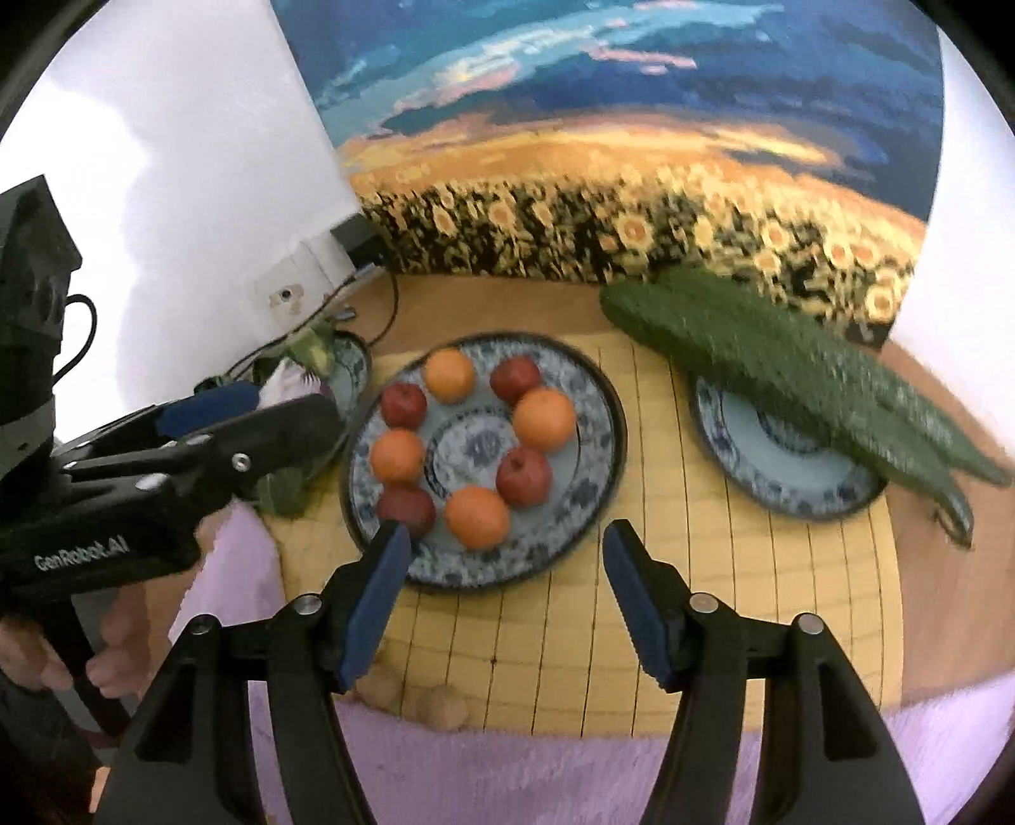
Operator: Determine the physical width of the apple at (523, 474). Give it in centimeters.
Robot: 2.7 centimeters
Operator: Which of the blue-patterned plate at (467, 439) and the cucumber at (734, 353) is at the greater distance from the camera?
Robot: the blue-patterned plate
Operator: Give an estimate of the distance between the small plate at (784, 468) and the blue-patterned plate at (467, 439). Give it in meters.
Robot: 0.194 meters
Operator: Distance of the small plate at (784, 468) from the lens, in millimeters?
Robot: 178 millimeters
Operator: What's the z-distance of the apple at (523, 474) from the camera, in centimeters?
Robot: 18.9 centimeters
